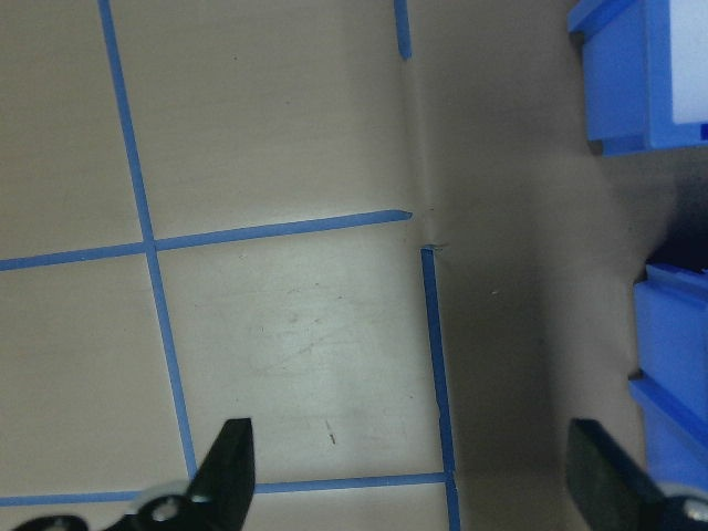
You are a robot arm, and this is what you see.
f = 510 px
<question>Please report the distance between the lens and the spot at column 162, row 210.
1. 0.177 m
2. 0.281 m
3. 0.446 m</question>
<answer>3</answer>
<question>How far back from the lens is the spot at column 246, row 175?
1. 0.617 m
2. 0.433 m
3. 0.879 m
4. 0.304 m</question>
<answer>2</answer>
<question>depth of the spot at column 492, row 483
1. 0.456 m
2. 0.727 m</question>
<answer>1</answer>
<question>How much distance separates the camera from the spot at column 3, row 492?
1. 5.163 m
2. 2.392 m
3. 1.108 m
4. 0.514 m</question>
<answer>4</answer>
<question>In this image, is the spot at column 428, row 472 over 0.8 m away from the camera?
1. No
2. Yes</question>
<answer>1</answer>
<question>need distance the spot at column 428, row 472 to the spot at column 492, row 483
1. 0.015 m
2. 0.008 m
3. 0.030 m
4. 0.057 m</question>
<answer>4</answer>
<question>What's the camera depth reading for the spot at column 428, row 415?
1. 0.212 m
2. 0.452 m</question>
<answer>2</answer>
<question>depth of the spot at column 117, row 404
1. 0.301 m
2. 0.482 m
3. 0.188 m</question>
<answer>2</answer>
